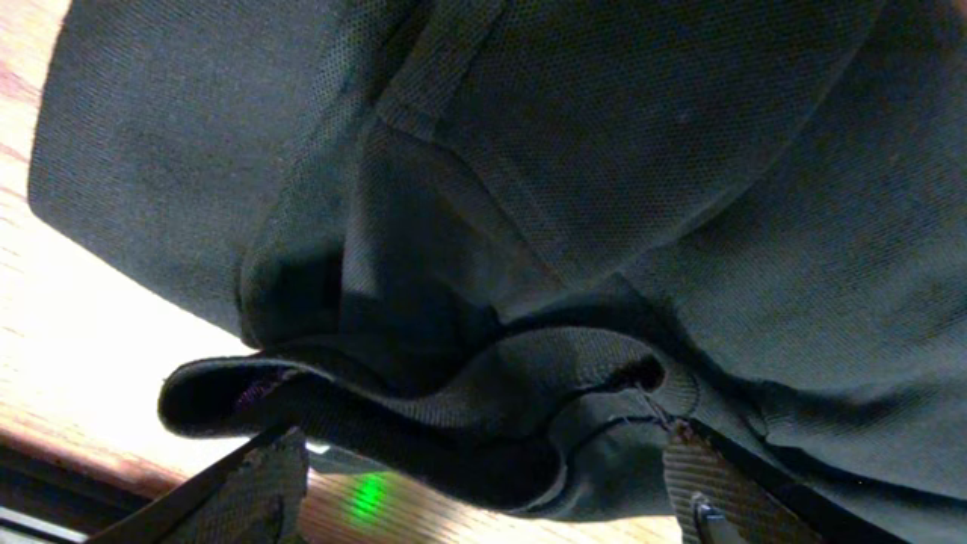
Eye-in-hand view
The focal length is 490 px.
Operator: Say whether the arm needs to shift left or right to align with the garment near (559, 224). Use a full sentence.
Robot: To center on the garment near (559, 224), the arm must translate right.
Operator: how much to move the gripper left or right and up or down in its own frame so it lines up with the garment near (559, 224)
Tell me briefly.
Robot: You'd move 1.6 cm right and 3.7 cm up.
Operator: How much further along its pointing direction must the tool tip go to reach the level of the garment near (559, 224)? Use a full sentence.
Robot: Moving straight along its axis, the tool tip reaches the level of the garment near (559, 224) after 2.3 cm.
